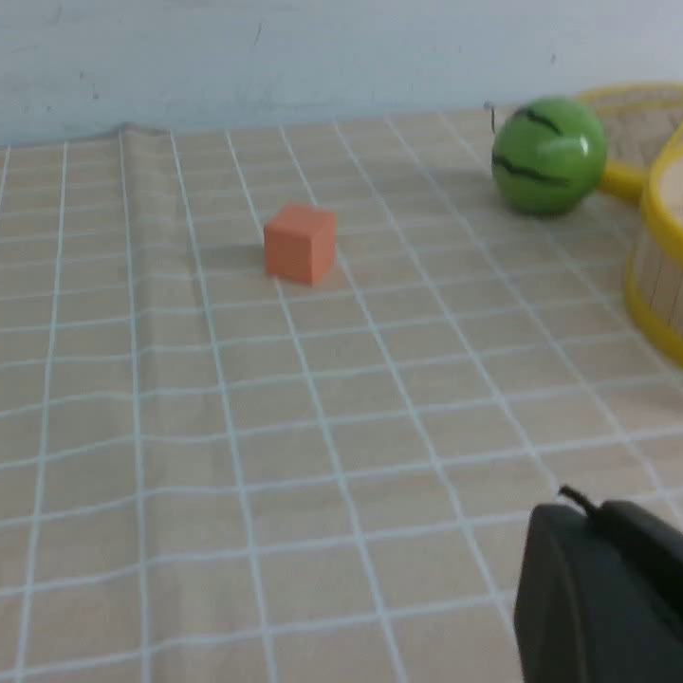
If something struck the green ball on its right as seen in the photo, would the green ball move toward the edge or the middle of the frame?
the middle
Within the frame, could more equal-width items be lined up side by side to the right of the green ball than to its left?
no
